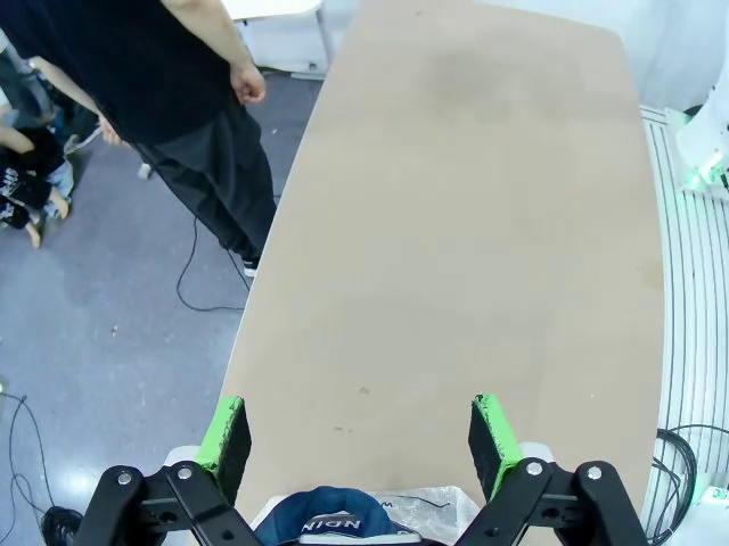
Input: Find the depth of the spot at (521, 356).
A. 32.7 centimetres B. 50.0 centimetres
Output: B.
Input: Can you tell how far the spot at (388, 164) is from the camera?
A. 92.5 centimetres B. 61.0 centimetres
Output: B.
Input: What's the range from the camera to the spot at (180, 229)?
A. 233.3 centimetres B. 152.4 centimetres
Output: B.
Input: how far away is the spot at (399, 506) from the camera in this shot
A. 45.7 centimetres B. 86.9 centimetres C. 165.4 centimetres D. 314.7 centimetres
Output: A.
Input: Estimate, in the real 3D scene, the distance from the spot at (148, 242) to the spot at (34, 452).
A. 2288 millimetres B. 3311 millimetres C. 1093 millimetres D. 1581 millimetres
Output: C.
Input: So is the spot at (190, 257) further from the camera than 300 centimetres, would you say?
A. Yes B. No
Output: B.
